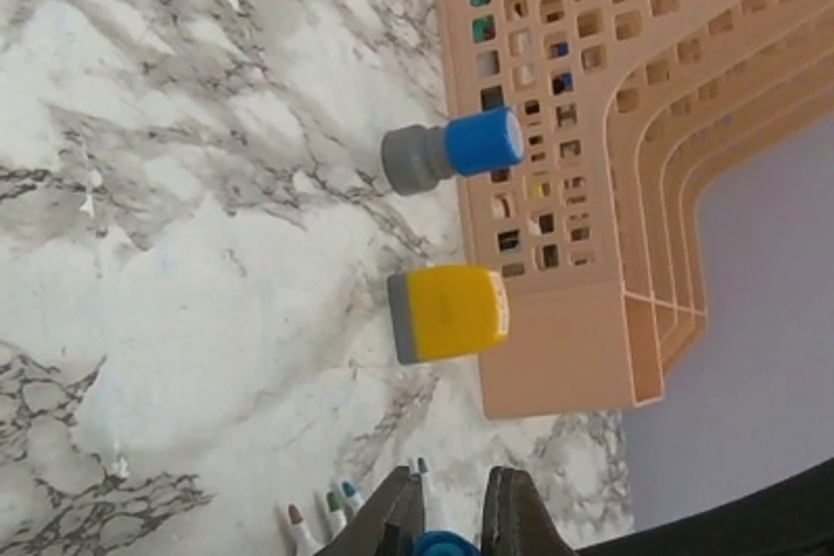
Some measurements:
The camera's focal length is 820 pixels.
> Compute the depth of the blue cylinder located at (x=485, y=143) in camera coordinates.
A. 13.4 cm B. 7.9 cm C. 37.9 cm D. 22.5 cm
C
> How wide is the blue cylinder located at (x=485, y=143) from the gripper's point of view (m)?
0.026 m.
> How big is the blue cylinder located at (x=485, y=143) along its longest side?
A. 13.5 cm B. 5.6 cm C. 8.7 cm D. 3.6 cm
D
